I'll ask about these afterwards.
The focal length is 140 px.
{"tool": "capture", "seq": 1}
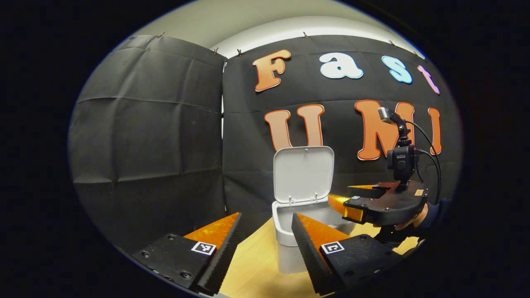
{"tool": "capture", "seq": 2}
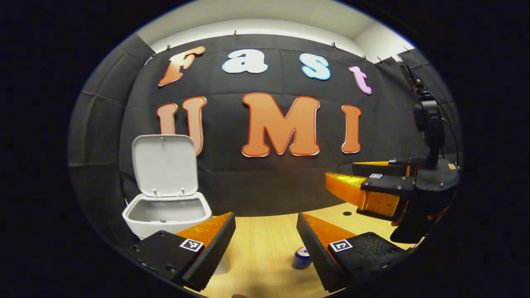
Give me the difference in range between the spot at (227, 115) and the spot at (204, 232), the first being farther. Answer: 505 mm
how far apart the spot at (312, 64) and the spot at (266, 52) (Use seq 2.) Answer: 294 mm
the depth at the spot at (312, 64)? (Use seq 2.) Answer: 610 mm
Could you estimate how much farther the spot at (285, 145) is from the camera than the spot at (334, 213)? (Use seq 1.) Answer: 342 mm
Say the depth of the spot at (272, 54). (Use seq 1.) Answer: 752 mm
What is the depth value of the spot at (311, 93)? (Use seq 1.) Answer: 640 mm
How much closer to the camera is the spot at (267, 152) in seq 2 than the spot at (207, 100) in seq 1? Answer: 152 mm
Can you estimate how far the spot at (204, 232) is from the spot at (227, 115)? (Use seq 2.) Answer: 588 mm
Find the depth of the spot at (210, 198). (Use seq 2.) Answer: 629 mm
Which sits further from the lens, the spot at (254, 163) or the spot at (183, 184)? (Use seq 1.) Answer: The spot at (254, 163)
